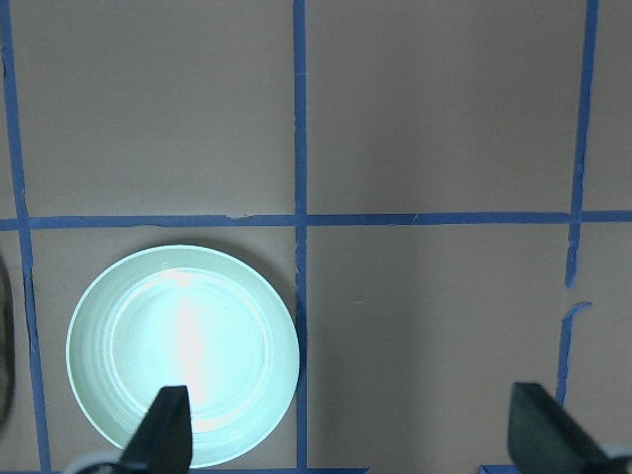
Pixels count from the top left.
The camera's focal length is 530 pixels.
Operator: Compared with the jaws, is the pale mint plate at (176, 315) on the left or the right?
Robot: left
Operator: How far forward until the jaws are level with the pale mint plate (inches)? Round it.
Robot: 12 inches
